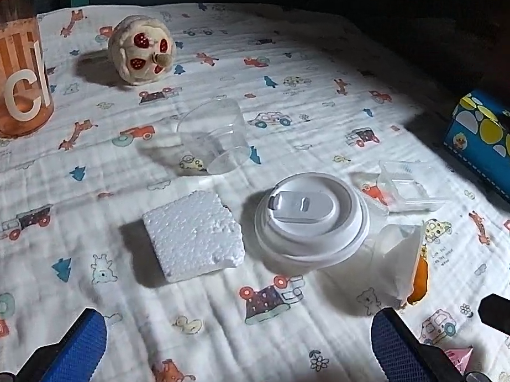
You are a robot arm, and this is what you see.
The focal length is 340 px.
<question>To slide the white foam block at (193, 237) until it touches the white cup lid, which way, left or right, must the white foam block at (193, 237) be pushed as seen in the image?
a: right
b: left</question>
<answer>a</answer>
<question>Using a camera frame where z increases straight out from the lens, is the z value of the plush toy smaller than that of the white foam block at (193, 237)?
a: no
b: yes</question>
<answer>a</answer>
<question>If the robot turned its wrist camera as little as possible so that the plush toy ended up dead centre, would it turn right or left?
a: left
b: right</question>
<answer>a</answer>
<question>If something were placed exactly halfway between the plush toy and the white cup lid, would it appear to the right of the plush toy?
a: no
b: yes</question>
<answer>b</answer>
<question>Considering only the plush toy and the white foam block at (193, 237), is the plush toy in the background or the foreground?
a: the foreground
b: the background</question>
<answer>b</answer>
